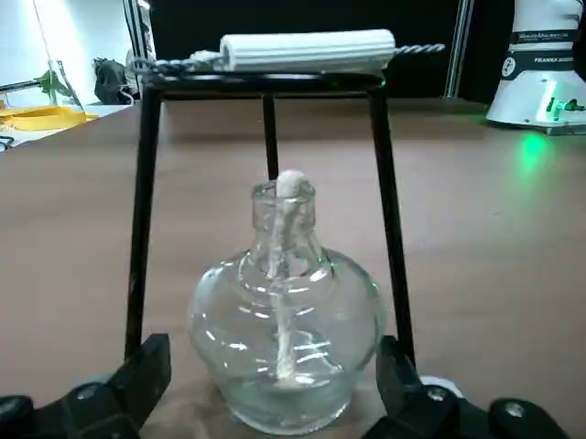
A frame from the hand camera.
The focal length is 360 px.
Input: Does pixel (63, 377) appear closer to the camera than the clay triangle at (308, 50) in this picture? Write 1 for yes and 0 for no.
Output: 0
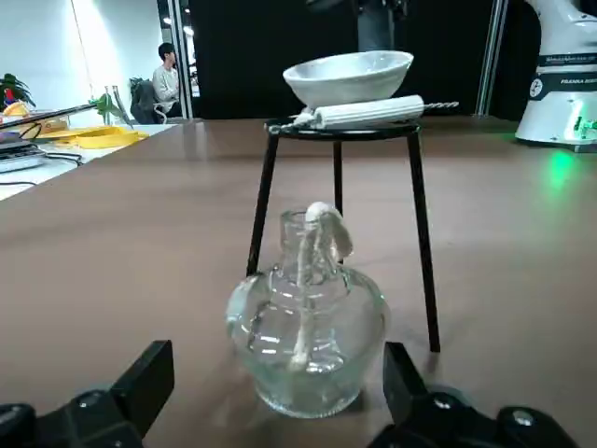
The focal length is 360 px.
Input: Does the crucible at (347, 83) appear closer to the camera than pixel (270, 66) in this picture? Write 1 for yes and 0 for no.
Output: 1
